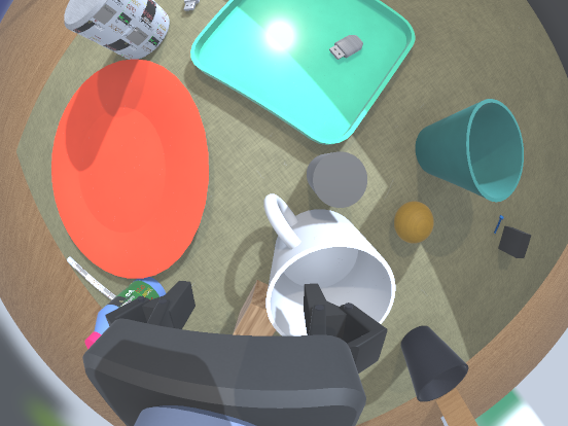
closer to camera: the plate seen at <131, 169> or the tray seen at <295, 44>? The tray
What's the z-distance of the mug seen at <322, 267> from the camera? 24.1 cm
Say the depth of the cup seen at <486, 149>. 15.9 cm
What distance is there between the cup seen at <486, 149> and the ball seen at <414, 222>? 10.9 cm
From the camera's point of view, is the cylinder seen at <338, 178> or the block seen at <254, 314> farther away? The block
